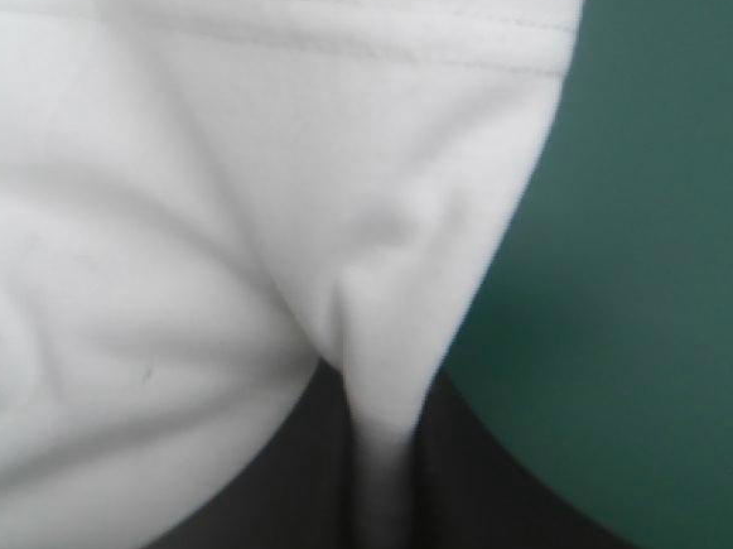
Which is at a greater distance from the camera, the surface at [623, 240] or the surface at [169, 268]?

the surface at [623, 240]

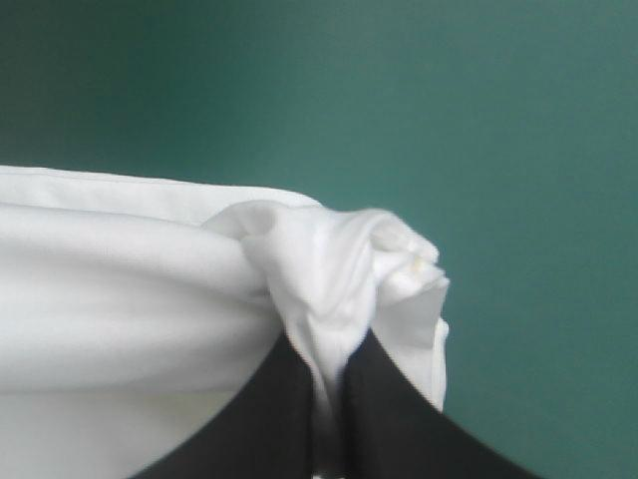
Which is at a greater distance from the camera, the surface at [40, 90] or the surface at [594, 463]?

the surface at [40, 90]

